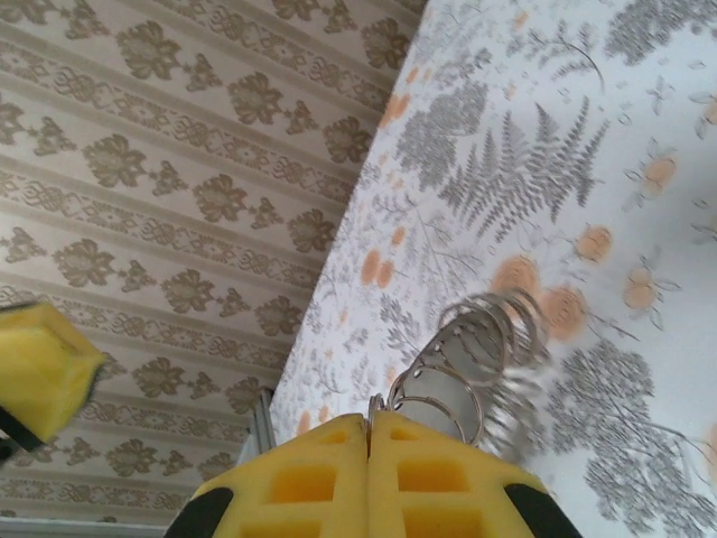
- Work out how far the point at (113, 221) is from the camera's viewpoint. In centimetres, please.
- around 56.9 centimetres
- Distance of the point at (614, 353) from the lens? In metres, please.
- around 0.197 metres
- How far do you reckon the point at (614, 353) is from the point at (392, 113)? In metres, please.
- around 0.426 metres
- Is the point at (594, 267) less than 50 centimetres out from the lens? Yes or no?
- yes
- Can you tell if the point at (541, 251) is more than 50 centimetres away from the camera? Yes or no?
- no
